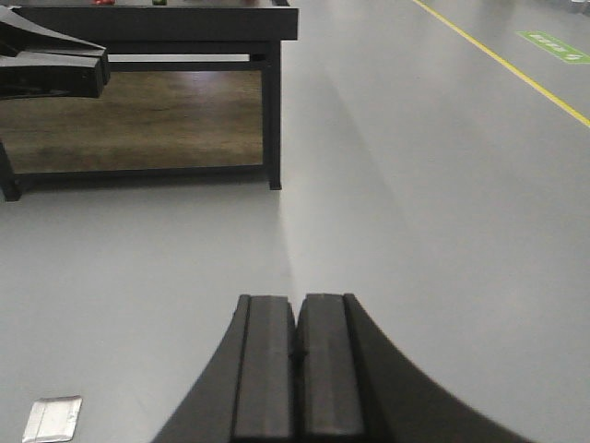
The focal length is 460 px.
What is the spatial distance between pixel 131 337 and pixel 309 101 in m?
1.682

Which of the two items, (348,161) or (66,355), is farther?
(348,161)

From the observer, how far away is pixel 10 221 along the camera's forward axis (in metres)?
1.633

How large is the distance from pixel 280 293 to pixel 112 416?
1.805 ft

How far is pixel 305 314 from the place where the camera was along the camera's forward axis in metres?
0.109

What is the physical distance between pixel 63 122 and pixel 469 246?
1491 millimetres

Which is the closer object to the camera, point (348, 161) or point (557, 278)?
point (557, 278)

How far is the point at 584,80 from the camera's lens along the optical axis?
9.844 ft

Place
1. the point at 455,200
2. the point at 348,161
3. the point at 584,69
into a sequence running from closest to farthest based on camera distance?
the point at 455,200
the point at 348,161
the point at 584,69

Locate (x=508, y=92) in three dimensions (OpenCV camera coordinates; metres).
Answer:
(1.307, -0.705, 2.796)

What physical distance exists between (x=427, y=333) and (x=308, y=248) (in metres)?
0.483

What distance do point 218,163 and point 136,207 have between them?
0.350 m

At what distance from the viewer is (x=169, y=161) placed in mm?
1712

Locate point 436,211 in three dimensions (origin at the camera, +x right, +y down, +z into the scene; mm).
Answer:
(564, 16, 1807)

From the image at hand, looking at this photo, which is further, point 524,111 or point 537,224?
point 524,111

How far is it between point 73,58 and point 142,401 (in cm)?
102.0

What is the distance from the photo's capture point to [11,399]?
1.116m

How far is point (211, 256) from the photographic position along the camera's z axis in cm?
154.3

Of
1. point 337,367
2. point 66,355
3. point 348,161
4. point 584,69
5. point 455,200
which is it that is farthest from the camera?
point 584,69

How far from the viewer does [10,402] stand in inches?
43.62

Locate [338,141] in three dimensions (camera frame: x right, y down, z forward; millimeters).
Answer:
(216, -323, 2211)

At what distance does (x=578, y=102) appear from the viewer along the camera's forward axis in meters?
2.720

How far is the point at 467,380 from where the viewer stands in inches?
48.29
